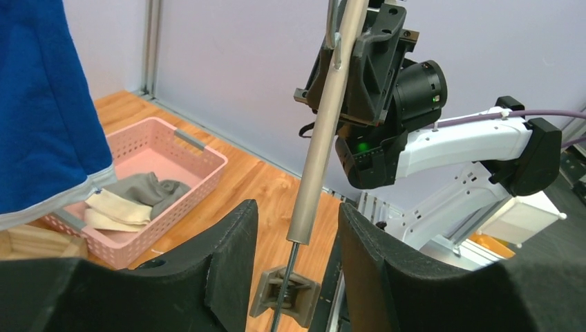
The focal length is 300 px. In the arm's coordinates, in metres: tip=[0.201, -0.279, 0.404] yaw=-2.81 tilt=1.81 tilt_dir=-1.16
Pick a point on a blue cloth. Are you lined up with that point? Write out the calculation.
Blue cloth: pixel (55, 157)
Going straight down, the gripper lands at: (296, 206)
Error right in the image: about -0.156 m
Error up in the image: about 0.059 m
Image right, in the arm's axes = (cos(yaw), sin(yaw)) = (cos(-2.81), sin(-2.81)) = (-0.946, -0.326)
Image up, in the arm's axes = (-sin(yaw), cos(yaw)) = (0.326, -0.946)
Move = error right * image right + error up * image up = -0.156 * (-0.946, -0.326) + 0.059 * (0.326, -0.946) = (0.167, -0.005) m
New position = tip + move = (0.201, -0.279) + (0.167, -0.005) = (0.368, -0.284) m
Distance to move = sqrt(0.167^2 + (-0.005)^2) = 0.167 m
Lined up (within 0.02 m)? 0.167 >= 0.02, so no
